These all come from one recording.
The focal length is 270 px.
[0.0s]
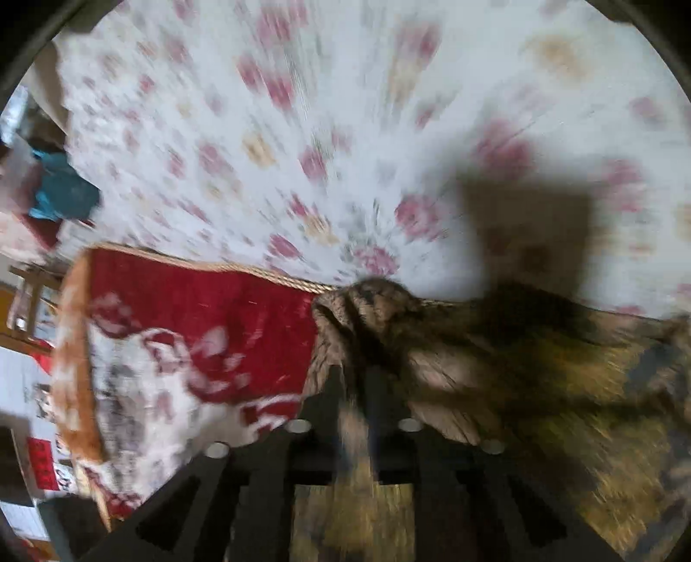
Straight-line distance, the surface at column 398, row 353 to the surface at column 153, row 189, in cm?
28.8 centimeters

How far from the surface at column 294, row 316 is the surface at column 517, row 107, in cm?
21.5 centimeters

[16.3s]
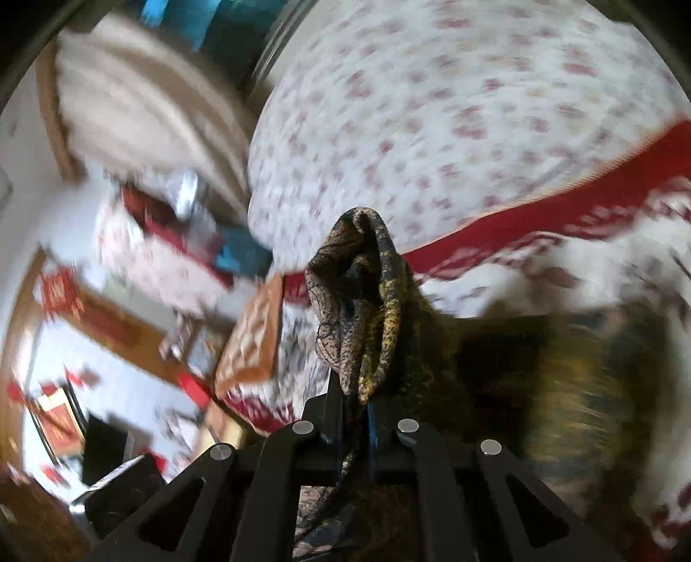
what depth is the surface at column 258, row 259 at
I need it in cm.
123.0 centimeters

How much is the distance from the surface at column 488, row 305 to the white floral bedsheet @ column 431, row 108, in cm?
36.0 centimeters

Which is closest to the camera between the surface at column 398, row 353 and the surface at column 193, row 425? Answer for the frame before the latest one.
the surface at column 398, row 353

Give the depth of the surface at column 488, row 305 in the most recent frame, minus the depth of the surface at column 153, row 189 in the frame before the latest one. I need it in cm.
9.9 centimeters

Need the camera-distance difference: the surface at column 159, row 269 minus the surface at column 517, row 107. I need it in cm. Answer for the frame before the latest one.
24.6 centimeters

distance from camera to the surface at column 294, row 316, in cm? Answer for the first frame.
22.8 centimeters

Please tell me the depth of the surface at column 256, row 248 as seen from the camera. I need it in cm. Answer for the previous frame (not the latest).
20.0 centimeters

